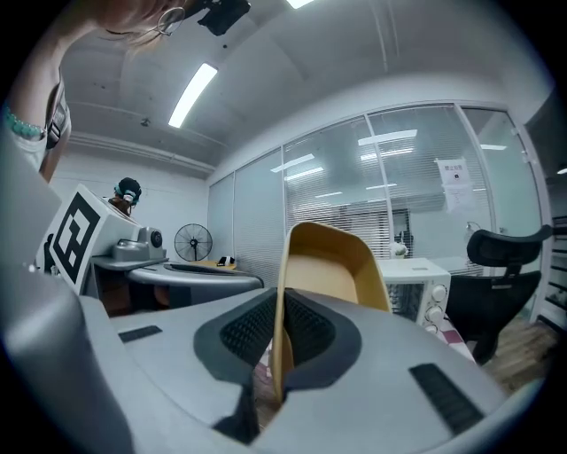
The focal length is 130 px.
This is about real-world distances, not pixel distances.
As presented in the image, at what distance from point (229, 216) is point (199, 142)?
196.7 centimetres

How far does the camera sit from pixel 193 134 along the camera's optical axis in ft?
7.116

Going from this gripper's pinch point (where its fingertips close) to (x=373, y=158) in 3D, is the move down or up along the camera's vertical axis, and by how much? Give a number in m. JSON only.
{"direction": "up", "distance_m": 0.654}

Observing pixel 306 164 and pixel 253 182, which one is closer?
pixel 306 164

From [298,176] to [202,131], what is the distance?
2.595m

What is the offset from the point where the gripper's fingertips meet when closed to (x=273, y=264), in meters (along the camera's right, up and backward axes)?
(-0.127, -0.448, -1.516)

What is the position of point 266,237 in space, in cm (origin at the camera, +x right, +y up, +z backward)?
(-23.1, -16.4, -170.9)

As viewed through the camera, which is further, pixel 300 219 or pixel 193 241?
pixel 193 241

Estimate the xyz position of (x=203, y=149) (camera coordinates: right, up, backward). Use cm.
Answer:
(-190.7, 177.7, -262.8)

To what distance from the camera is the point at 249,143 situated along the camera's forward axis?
204.7 centimetres

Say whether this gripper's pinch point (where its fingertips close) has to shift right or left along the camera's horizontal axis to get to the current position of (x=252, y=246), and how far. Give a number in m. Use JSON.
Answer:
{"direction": "left", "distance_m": 0.436}

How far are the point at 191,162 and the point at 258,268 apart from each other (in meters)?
2.497

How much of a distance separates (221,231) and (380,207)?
2.469 metres

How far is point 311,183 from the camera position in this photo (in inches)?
54.17

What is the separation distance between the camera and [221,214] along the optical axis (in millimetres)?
2398

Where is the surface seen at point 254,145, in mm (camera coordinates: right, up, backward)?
(-476, 1279, -1960)

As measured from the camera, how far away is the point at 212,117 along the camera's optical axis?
6.664 feet

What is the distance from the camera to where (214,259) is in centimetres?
250.3

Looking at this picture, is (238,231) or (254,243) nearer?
(254,243)

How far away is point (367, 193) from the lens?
1.048 metres

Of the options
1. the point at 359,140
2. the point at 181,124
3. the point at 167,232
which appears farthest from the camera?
the point at 167,232

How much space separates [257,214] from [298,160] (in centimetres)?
88.1

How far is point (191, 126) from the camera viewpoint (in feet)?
6.875

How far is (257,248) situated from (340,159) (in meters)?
1.481

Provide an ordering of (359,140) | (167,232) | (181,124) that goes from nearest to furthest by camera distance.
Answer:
1. (359,140)
2. (181,124)
3. (167,232)

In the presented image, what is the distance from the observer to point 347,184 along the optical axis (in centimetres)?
115.2

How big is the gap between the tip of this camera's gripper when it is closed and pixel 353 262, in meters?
0.136
